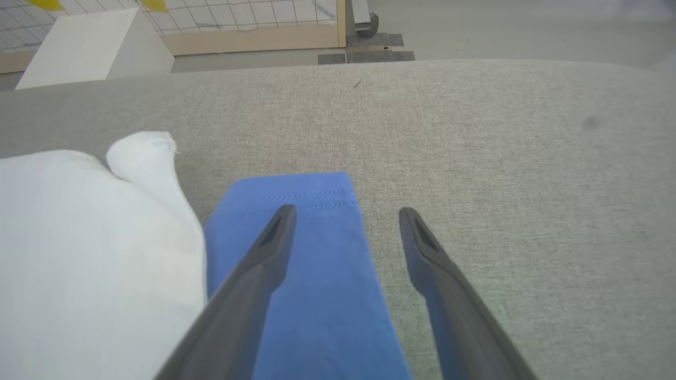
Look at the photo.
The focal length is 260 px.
What's farther from the viewpoint: the point at (127, 279) or the point at (247, 119)? Answer: The point at (247, 119)
How far off is the blue sleeve near (321, 248) from whoever took this picture? Answer: About 12.1 centimetres
Depth reading at the point at (468, 213)? Answer: About 13.7 centimetres
Can you tell how far the point at (475, 203) is from the camera? Answer: About 13.9 centimetres
I'm trying to tell which is farther from the camera, the point at (585, 39) or the point at (415, 333). Answer: The point at (585, 39)
Tell me the distance between the camera and the point at (475, 262). Answer: About 12.6 centimetres
How far is the point at (468, 213) from the blue sleeve near (321, 248)? Answer: About 7.9 centimetres
